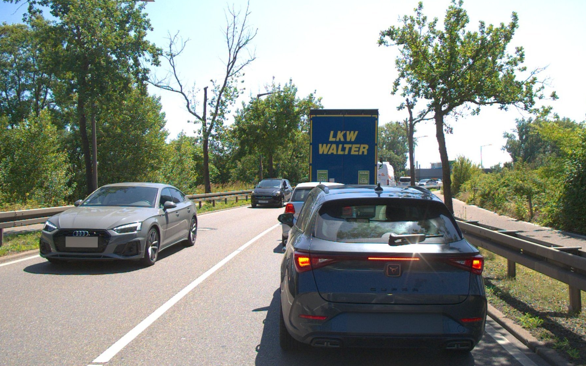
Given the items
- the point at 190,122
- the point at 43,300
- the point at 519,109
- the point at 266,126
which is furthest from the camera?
the point at 266,126

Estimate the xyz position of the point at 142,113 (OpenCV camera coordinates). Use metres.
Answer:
(-8.18, -3.59, 29.12)

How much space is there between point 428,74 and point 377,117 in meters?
5.14

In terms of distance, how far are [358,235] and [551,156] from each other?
1780 centimetres

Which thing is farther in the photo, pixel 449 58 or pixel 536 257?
pixel 449 58

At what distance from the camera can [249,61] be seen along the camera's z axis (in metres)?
27.7

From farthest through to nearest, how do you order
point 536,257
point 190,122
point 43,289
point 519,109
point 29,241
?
point 190,122 → point 519,109 → point 29,241 → point 43,289 → point 536,257

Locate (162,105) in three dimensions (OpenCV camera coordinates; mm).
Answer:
(-7553, -4250, 30872)

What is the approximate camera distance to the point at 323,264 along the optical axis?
3994 mm

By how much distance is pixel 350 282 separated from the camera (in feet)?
12.7

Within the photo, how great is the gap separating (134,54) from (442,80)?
10.1 m

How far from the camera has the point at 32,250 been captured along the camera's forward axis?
34.9 ft

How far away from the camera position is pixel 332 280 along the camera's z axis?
393 centimetres

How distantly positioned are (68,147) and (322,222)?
26915mm

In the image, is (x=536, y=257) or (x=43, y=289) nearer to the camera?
(x=536, y=257)

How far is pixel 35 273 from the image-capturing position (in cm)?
840

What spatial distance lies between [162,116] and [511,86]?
22.3 m

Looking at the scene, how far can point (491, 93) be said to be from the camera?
14.1 meters

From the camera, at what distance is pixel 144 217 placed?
9632 millimetres

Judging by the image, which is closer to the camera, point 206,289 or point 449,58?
point 206,289

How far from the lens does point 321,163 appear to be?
2003 cm

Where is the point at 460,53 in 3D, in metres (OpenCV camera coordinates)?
(4.63, -3.42, 14.63)

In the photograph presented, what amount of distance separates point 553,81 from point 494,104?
1.80 metres
